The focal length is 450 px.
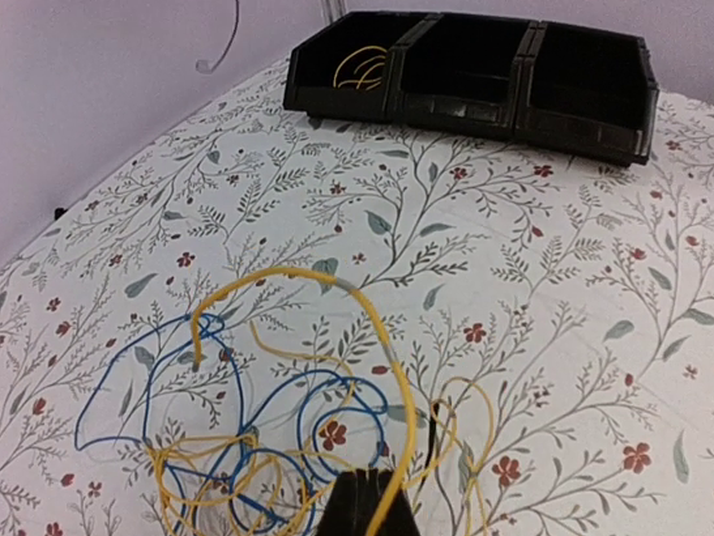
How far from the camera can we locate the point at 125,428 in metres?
0.25

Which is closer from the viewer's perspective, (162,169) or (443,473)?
(443,473)

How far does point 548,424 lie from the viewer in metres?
0.22

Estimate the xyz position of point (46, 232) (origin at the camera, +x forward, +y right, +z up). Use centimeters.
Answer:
(42.9, -35.9, 4.0)

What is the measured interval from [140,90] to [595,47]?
1.822 feet

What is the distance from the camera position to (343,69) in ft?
1.62

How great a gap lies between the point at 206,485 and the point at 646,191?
395 mm

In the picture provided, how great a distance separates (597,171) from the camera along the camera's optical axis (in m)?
0.35

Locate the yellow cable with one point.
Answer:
[290,272]

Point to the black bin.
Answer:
(603, 118)

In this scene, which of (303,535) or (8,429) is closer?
(303,535)

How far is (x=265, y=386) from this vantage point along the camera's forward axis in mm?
262

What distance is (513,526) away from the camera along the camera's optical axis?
0.604ft

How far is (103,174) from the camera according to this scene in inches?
20.10

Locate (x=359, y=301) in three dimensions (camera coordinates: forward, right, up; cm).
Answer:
(29.4, 0.2, -2.2)

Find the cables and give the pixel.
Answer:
(251, 471)

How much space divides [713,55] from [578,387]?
20.38 inches

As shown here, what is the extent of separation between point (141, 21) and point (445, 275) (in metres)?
0.49

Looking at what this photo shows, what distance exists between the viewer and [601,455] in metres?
0.20

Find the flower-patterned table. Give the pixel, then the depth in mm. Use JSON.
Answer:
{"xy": [577, 347], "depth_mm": 244}

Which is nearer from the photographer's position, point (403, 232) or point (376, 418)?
point (376, 418)
